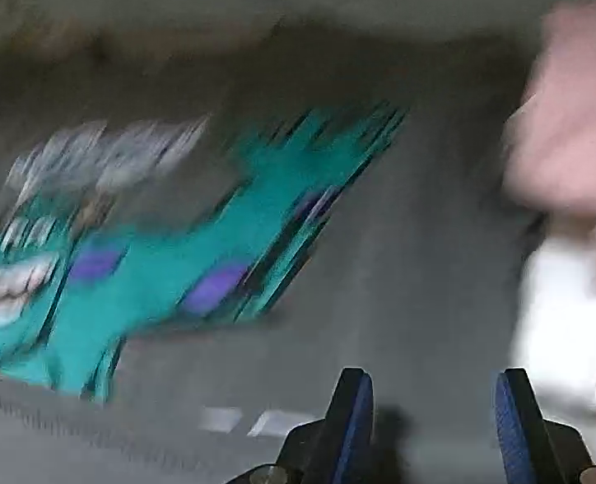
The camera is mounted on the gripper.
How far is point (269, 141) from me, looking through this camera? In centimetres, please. 28.1 centimetres
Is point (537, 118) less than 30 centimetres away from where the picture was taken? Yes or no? Yes
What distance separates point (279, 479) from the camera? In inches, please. 3.2 inches
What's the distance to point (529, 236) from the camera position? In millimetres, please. 188 millimetres
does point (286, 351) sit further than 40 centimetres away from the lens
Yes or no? No
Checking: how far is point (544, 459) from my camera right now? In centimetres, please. 7.6 centimetres
